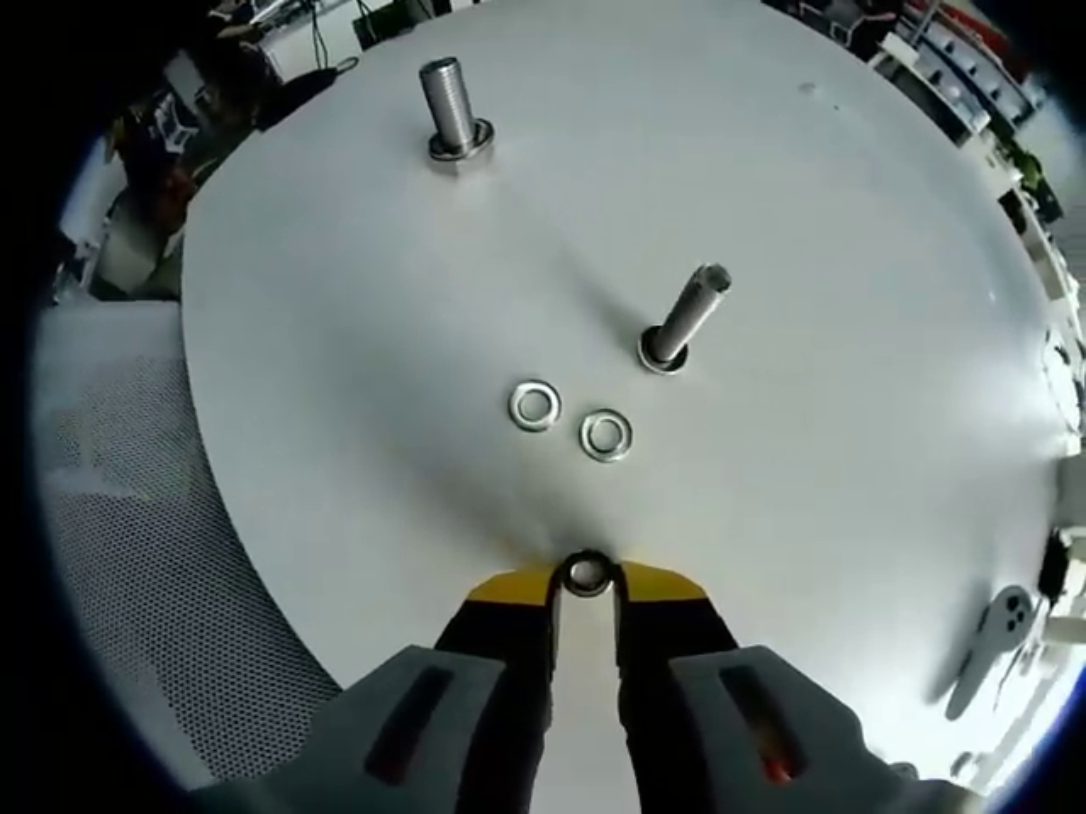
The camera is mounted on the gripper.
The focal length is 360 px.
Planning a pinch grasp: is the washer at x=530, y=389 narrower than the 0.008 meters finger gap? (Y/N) N.
